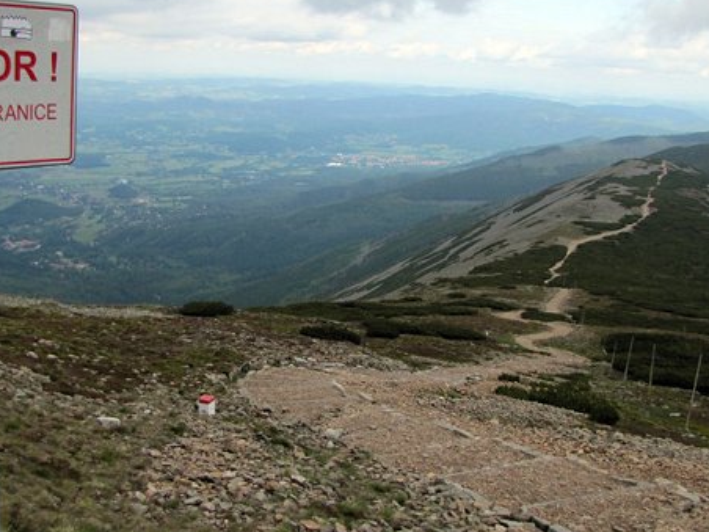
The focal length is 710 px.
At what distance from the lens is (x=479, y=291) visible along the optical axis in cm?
6497

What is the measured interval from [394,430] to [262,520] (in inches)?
288

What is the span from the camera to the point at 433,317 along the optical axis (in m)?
48.1

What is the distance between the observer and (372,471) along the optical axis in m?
15.5

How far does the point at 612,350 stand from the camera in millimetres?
44830

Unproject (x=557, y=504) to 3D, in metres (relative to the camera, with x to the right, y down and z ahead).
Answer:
(4.24, 4.98, 14.64)

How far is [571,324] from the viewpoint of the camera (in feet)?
173

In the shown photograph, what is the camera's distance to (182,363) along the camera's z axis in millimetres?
23007

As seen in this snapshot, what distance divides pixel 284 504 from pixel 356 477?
2.74m

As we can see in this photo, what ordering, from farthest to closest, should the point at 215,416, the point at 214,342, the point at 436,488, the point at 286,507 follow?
the point at 214,342 → the point at 215,416 → the point at 436,488 → the point at 286,507

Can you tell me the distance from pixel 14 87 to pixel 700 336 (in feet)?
181

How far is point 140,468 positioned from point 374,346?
855 inches

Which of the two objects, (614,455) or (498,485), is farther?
(614,455)

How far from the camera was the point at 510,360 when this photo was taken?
3701 cm

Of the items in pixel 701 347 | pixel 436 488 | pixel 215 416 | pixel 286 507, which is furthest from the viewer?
pixel 701 347

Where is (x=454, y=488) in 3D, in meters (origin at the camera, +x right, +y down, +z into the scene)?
(2.10, 4.72, 14.81)

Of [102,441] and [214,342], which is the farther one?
[214,342]

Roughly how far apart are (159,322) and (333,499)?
20567 mm

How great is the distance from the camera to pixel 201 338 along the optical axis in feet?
92.5

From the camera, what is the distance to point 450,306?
52.9m

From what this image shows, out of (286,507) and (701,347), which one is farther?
(701,347)

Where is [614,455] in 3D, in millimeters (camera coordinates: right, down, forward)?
(6958, 5107, 18913)

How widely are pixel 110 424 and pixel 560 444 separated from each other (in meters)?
11.8
